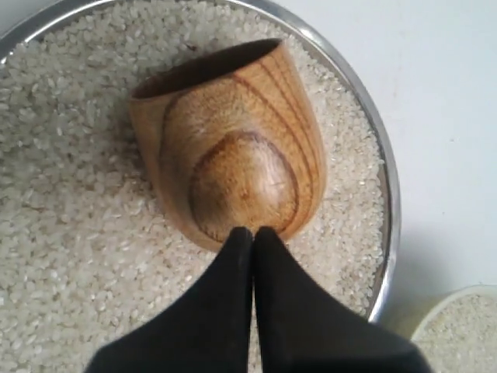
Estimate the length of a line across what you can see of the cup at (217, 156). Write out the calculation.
Real span ≈ 6.9 cm
Opposite edges: (149, 178), (317, 125)
Span in the image = √((317 - 149)² + (178 - 125)²) = 176 px
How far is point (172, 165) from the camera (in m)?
0.136
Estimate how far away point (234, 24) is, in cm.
19.6
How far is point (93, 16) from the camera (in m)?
0.172
